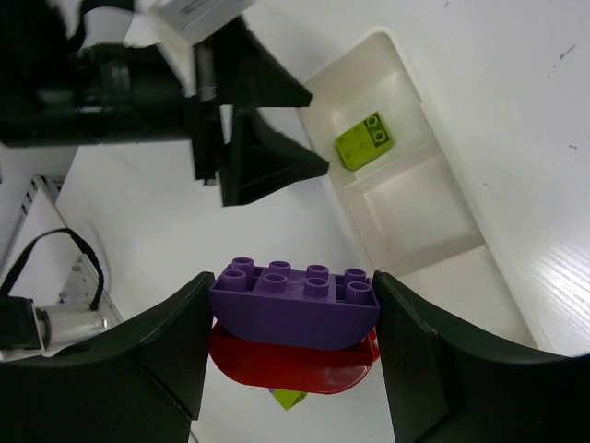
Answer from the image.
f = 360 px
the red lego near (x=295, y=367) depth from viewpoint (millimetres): 135
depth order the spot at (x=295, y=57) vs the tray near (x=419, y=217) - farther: spot at (x=295, y=57)
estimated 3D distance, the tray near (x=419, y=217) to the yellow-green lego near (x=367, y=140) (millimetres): 82
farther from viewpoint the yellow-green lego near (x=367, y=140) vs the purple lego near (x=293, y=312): yellow-green lego
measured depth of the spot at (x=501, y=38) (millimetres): 288
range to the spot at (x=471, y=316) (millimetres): 289
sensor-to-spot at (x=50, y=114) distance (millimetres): 194
